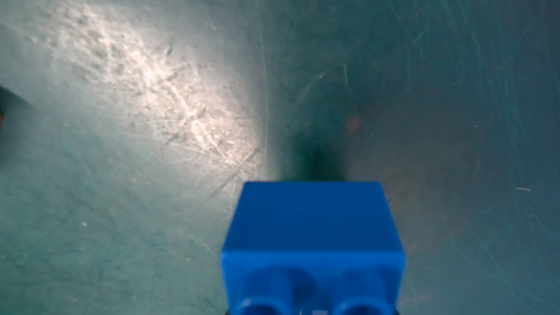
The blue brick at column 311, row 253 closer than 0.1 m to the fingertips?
Yes
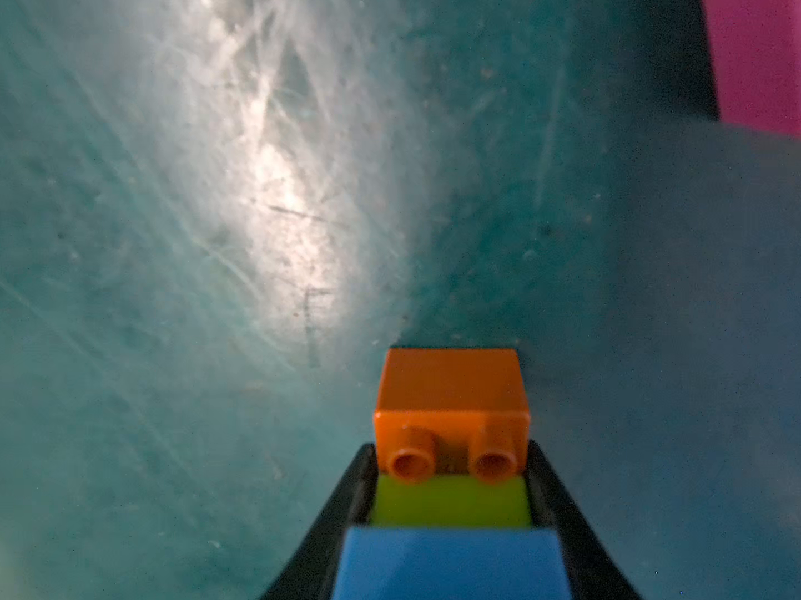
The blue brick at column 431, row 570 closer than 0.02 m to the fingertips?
No
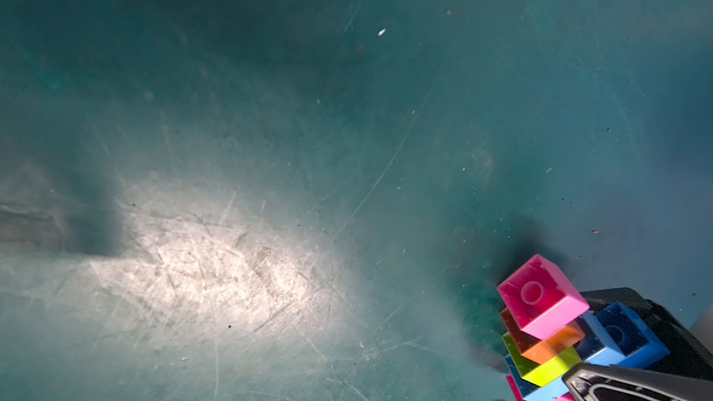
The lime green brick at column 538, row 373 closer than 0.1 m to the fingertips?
No
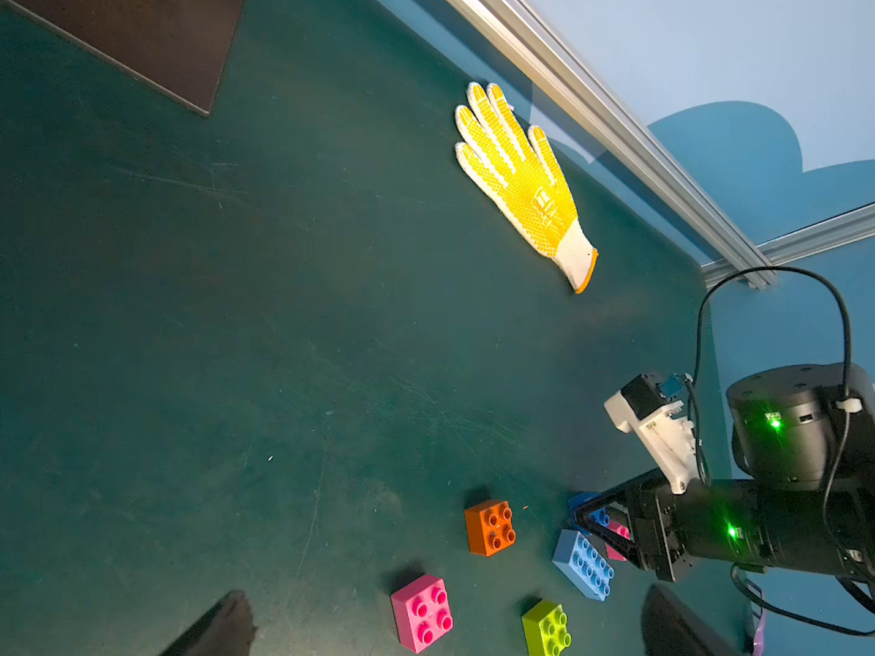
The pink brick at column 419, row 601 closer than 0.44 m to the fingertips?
Yes
